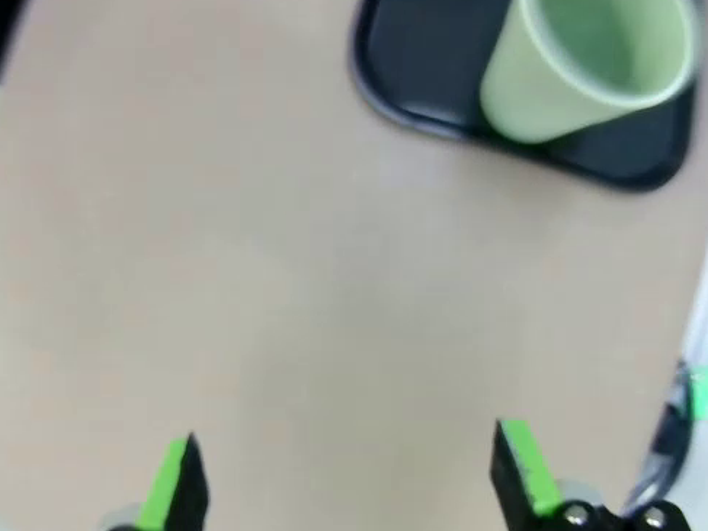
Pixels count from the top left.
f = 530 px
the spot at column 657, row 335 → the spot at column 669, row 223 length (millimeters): 84
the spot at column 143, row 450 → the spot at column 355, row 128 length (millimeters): 292
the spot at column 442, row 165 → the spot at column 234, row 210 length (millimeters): 148
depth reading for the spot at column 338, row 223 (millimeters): 361
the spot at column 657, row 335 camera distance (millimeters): 354
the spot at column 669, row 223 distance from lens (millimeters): 351
